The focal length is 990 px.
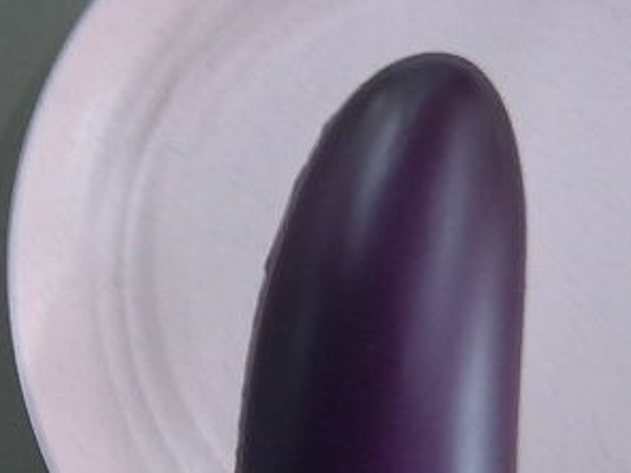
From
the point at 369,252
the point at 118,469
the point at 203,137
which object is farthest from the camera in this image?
the point at 203,137

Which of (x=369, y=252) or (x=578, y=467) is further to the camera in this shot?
(x=578, y=467)

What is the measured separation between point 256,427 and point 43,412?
0.123 m

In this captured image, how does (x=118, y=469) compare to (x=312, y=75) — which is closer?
(x=118, y=469)

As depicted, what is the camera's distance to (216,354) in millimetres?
265

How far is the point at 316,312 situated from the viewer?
140mm

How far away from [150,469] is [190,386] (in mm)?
23

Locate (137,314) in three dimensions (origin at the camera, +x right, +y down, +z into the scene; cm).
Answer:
(-4.7, 2.1, 26.5)

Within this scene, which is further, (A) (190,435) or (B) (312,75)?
(B) (312,75)

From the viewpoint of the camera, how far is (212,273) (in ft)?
0.885

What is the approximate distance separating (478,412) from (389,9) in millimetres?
161

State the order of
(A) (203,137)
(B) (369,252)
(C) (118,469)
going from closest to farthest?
1. (B) (369,252)
2. (C) (118,469)
3. (A) (203,137)

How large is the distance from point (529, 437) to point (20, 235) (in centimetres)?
13.9

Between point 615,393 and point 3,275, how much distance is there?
17.1cm

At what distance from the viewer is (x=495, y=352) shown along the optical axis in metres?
0.158

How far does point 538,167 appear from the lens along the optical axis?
0.267 m

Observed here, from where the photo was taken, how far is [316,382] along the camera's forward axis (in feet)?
0.447

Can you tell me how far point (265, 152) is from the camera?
0.908 ft

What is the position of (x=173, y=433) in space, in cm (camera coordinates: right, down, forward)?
(-3.6, 5.1, 25.7)

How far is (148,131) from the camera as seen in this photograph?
27.6 centimetres

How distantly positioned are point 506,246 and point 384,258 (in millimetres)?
46

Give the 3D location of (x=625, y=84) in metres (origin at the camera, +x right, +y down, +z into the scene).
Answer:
(0.085, -0.042, 0.270)

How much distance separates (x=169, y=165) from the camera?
0.276m
